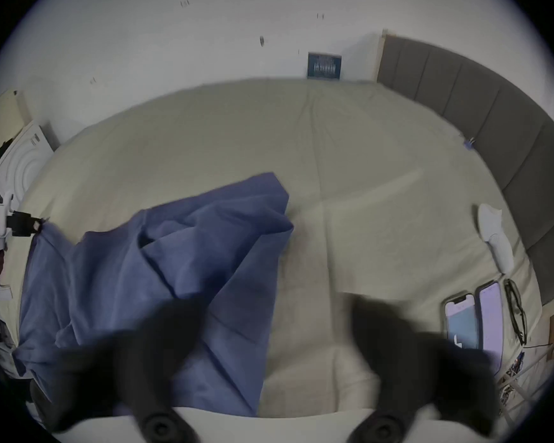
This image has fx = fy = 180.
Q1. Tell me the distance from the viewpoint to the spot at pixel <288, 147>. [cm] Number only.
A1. 22.9

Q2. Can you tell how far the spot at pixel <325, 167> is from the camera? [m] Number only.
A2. 0.209

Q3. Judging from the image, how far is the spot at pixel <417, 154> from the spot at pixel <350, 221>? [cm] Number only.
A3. 19.4

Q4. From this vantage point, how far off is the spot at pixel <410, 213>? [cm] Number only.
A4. 17.4

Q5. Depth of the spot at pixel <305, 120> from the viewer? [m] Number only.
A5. 0.266

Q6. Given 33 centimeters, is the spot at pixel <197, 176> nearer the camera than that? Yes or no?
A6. yes

